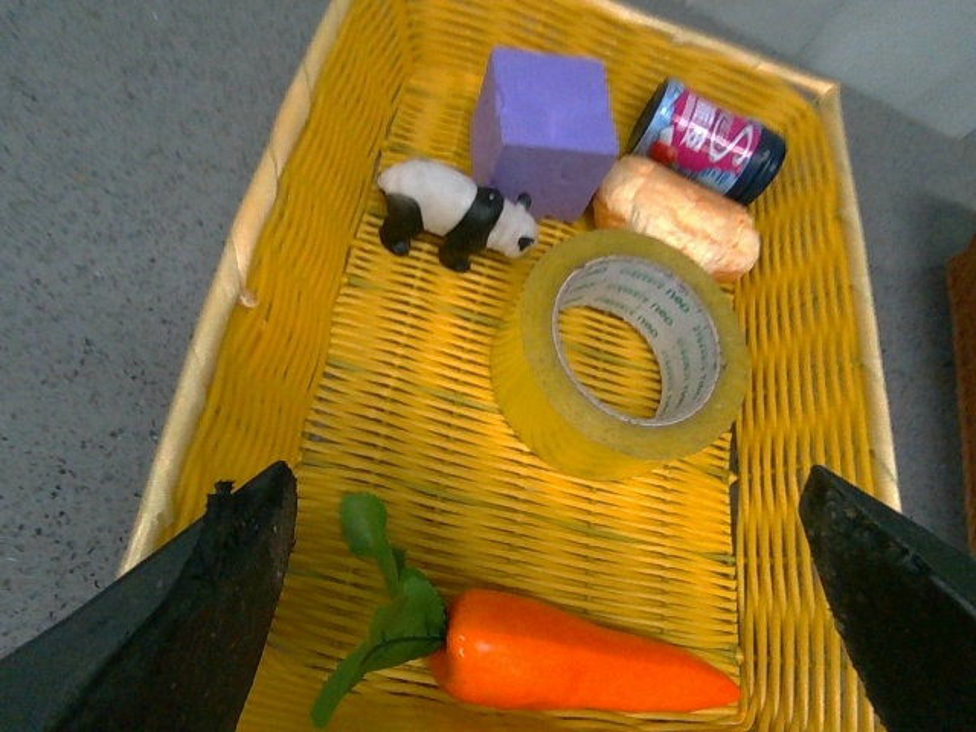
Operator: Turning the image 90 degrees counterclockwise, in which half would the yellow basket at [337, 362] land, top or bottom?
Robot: bottom
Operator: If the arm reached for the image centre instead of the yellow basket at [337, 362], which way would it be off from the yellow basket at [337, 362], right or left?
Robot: right
